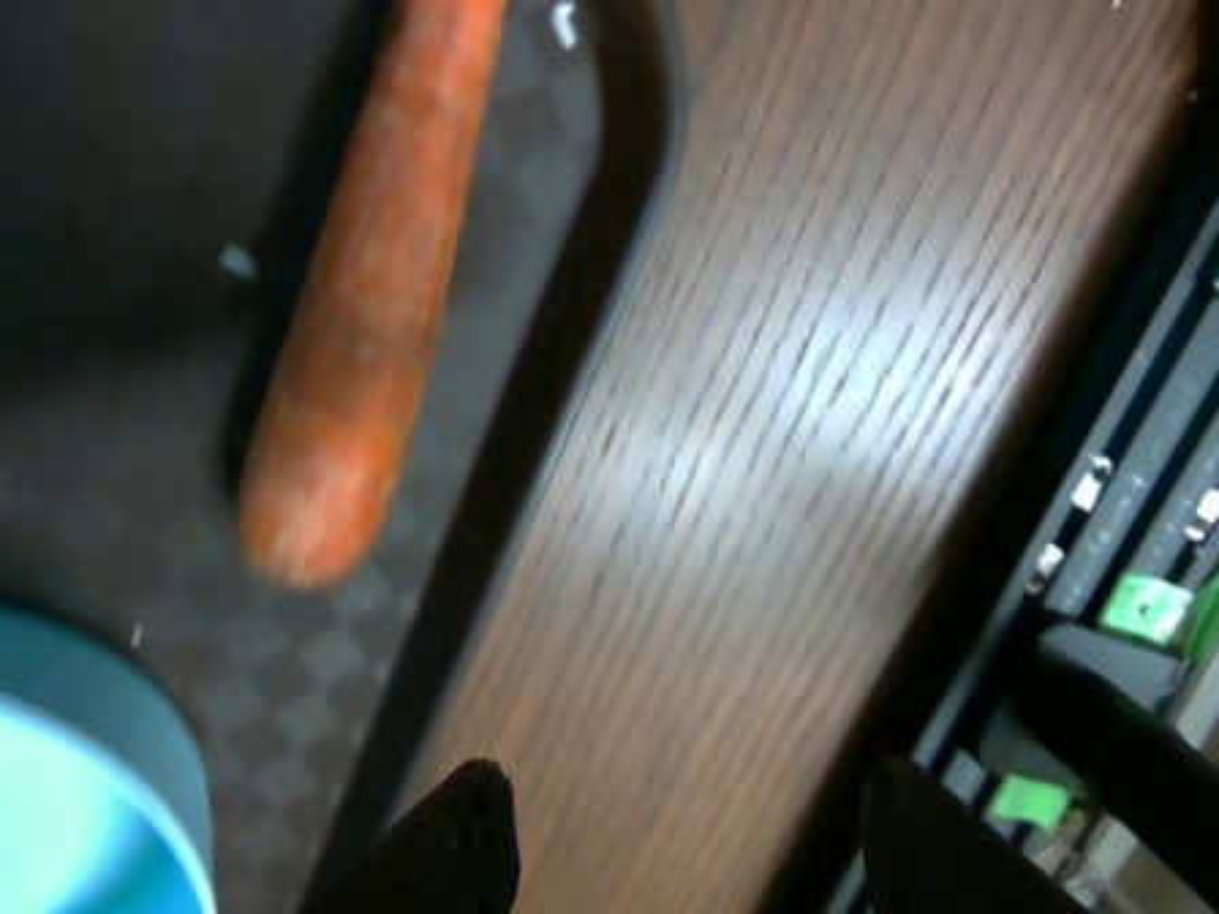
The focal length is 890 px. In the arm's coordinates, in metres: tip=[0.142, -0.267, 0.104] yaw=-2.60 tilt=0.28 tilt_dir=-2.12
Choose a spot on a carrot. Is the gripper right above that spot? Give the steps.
Carrot: pixel (327, 452)
Spot straight below the gripper: (549, 479)
Error right in the picture ≈ -0.043 m
Error up in the picture ≈ 0.019 m
Picture right, in the arm's axes = (cos(yaw), sin(yaw)) = (cos(-2.60), sin(-2.60)) = (-0.857, -0.516)
Picture up, in the arm's axes = (-sin(yaw), cos(yaw)) = (0.516, -0.857)
Move = error right * picture right + error up * picture up = -0.043 * (-0.857, -0.516) + 0.019 * (0.516, -0.857) = (0.047, 0.006) m
New position = tip + move = (0.142, -0.267) + (0.047, 0.006) = (0.189, -0.261) m
Distance to move = sqrt(0.047^2 + 0.006^2) = 0.047 m
Lined up (within 0.02 m)? 0.047 >= 0.02, so no
